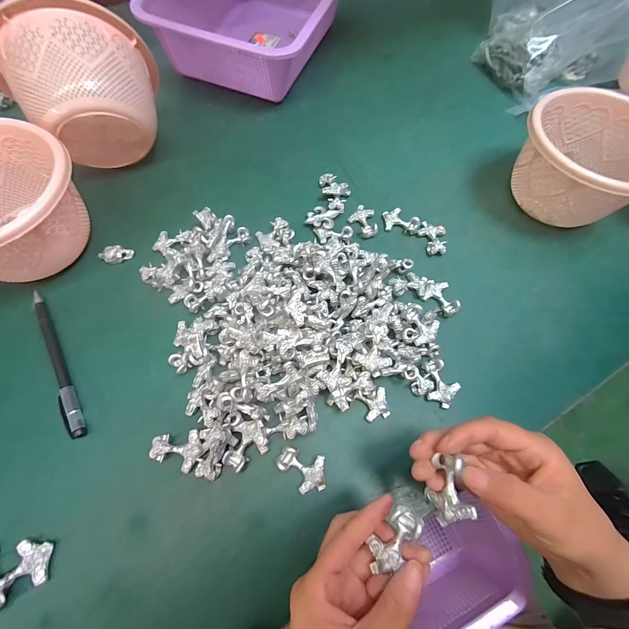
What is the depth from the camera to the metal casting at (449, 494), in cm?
18.8
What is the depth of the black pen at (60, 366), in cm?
28.1
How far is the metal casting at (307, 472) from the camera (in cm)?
25.1
